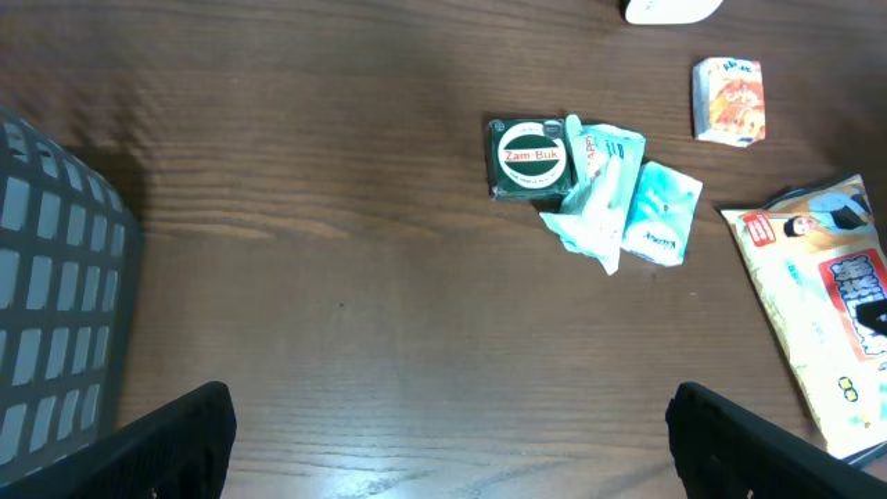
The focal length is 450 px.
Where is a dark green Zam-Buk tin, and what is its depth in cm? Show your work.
Location: (531, 172)
Edges: (489, 159), (568, 159)
Size in pixels = 568 - 489 = 79 px
True size ≈ 6.4 cm
Depth = focal length × true size / size in pixels = 450 × 6.4 / 79 = 36.5 cm
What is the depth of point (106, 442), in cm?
6.7
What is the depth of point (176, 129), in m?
0.36
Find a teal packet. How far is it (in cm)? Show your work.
Location: (667, 196)
Edges: (650, 260), (673, 171)
Size in pixels = √((673 - 650)² + (260 - 171)²) = 92 px
True size ≈ 7.7 cm
Depth = focal length × true size / size in pixels = 450 × 7.7 / 92 = 37.7 cm
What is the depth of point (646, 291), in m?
0.38
